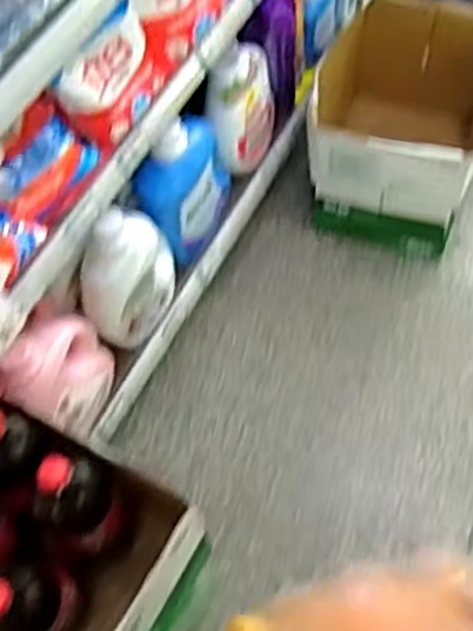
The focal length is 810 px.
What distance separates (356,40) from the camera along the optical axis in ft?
5.26

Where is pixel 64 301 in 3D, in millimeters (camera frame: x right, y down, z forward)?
(-266, -25, 1297)

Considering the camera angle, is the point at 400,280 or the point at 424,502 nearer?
the point at 424,502

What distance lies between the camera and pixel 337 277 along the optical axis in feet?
5.23

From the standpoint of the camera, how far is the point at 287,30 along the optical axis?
1407 mm

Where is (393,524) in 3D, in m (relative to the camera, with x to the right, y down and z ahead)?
(0.270, 0.353, 1.425)

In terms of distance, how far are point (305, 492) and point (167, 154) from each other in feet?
2.07

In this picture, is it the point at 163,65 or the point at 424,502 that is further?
the point at 424,502

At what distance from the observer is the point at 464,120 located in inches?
65.52

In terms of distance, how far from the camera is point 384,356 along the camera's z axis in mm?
1530

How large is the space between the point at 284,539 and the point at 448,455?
0.32 meters

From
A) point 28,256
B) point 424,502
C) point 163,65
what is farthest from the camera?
point 424,502

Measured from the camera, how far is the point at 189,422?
59.09 inches

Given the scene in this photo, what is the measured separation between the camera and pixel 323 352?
153.6 cm

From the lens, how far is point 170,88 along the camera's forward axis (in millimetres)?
1177

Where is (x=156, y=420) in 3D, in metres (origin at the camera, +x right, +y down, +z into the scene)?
(-0.140, 0.184, 1.503)

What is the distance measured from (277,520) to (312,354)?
0.973 feet

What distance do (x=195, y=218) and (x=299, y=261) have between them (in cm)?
31.7

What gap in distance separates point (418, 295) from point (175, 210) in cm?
53.2

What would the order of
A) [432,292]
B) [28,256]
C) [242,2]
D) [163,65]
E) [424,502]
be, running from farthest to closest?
[432,292]
[424,502]
[242,2]
[163,65]
[28,256]

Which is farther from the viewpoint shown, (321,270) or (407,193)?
(321,270)

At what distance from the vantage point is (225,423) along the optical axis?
1.50 meters

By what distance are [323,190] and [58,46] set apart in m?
0.70
